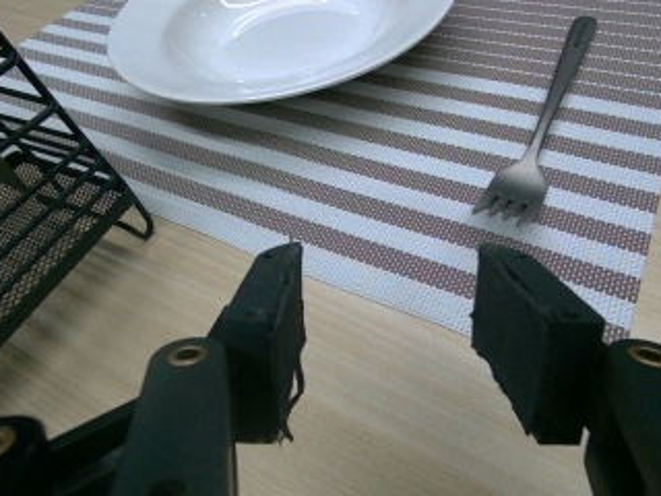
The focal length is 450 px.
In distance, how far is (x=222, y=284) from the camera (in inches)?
7.62

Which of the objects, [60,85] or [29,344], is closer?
[29,344]

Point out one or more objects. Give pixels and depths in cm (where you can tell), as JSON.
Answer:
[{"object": "basket", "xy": [7, 226]}, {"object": "plate", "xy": [265, 48], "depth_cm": 29.1}, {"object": "fork", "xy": [533, 145], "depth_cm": 20.4}]

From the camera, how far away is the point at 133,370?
177 millimetres

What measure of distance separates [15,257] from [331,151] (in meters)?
0.16

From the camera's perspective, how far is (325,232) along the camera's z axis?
20.0cm

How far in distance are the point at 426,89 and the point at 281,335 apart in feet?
0.69

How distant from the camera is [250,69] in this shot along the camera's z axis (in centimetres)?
27.8

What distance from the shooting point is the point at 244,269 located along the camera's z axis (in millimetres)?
196

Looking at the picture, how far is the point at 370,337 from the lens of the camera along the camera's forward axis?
16.7 centimetres

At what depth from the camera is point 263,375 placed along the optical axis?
2.85 inches

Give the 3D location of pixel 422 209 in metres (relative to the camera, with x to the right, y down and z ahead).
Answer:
(0.041, -0.017, 0.198)

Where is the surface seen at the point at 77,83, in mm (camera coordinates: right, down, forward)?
(-175, -114, 317)

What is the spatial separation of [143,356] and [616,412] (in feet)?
0.54

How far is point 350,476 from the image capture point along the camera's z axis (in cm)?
14.1

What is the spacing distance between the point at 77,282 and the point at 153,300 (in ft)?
0.14

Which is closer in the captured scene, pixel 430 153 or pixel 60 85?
pixel 430 153

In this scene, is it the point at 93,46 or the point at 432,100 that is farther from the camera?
the point at 93,46
